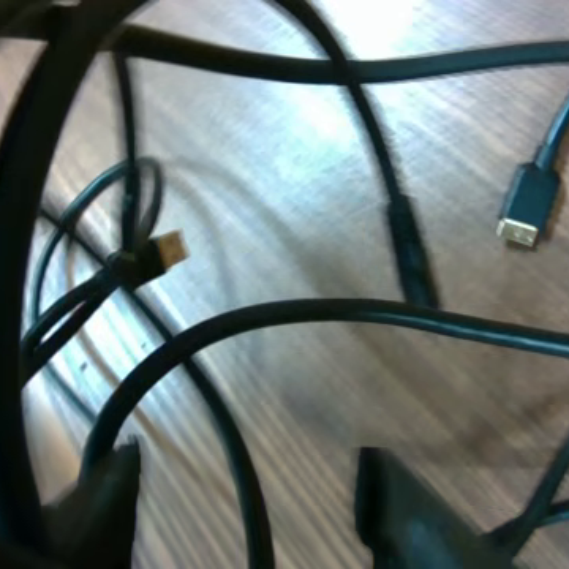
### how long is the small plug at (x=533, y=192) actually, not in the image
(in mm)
27 millimeters

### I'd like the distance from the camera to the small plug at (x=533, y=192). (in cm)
18.3 centimeters

